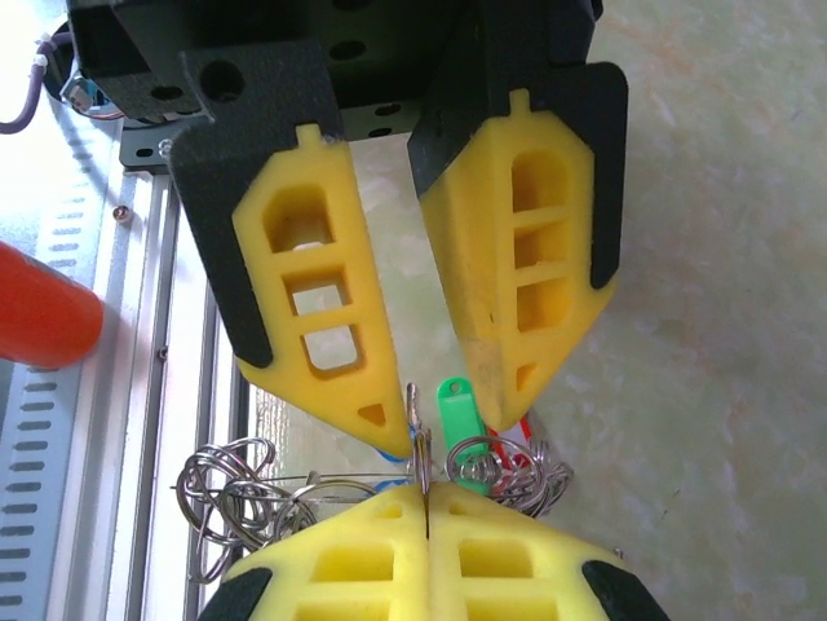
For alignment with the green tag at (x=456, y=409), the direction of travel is right.
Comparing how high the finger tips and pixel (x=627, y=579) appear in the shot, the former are higher.
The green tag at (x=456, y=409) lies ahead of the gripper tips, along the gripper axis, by 156 millimeters.
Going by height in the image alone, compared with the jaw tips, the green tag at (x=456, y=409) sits higher.
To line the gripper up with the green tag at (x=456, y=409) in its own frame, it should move 19 millimeters right and 90 millimeters down.
